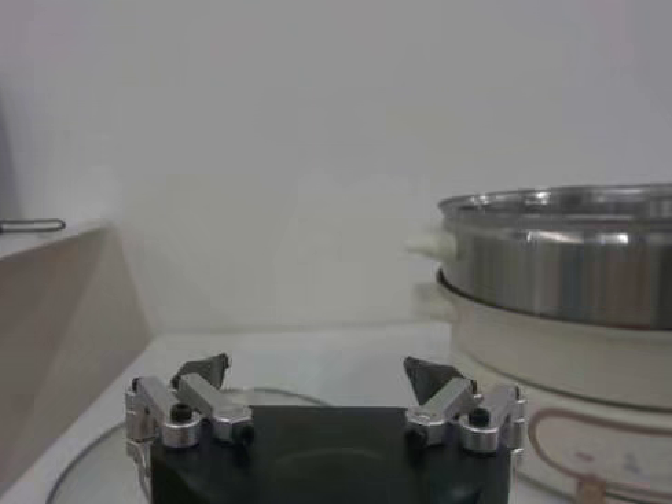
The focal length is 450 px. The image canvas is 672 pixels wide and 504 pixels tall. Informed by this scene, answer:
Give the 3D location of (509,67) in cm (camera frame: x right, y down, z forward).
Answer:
(25.3, -27.1, 68.4)

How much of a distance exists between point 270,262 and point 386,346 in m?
0.23

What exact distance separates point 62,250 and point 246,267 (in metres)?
0.31

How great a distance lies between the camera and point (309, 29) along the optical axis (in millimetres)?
675

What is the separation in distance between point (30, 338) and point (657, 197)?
93.7 centimetres

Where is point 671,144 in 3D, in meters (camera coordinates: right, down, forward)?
(0.486, -0.156, 0.693)

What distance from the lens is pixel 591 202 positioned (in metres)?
0.53

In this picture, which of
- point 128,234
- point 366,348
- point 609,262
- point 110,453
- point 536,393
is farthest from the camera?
point 128,234

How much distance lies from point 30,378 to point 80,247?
0.876 feet

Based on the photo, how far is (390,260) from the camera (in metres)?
0.74

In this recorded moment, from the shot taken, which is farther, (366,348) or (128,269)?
(128,269)

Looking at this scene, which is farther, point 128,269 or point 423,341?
point 128,269

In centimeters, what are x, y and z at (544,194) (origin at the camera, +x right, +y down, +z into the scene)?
(23.7, -6.6, 53.3)

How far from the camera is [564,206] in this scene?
0.53m

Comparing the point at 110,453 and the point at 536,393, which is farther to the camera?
the point at 110,453

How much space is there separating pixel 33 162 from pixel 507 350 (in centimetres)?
74.9

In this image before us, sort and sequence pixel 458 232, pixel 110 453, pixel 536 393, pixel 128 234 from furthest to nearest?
pixel 128 234, pixel 110 453, pixel 458 232, pixel 536 393

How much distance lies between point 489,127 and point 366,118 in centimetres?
18.6

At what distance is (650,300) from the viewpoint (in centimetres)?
30.5

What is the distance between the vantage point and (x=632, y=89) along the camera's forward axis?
2.245 feet

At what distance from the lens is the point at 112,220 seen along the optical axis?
0.72 m

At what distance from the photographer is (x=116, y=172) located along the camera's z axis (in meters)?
0.71

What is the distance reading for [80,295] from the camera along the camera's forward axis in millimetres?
742
